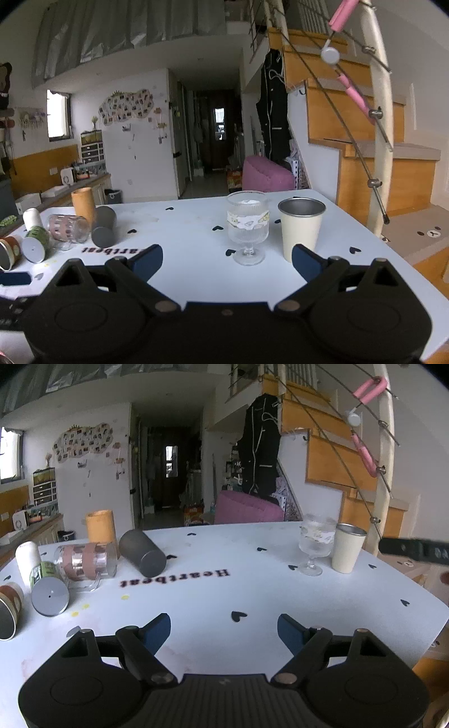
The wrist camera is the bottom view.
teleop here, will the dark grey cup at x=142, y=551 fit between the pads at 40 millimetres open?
no

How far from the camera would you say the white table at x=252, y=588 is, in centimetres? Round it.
37

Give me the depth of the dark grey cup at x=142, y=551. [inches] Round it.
14

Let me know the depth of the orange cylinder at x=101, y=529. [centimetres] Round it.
39

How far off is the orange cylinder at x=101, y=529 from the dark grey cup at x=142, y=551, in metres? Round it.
0.13

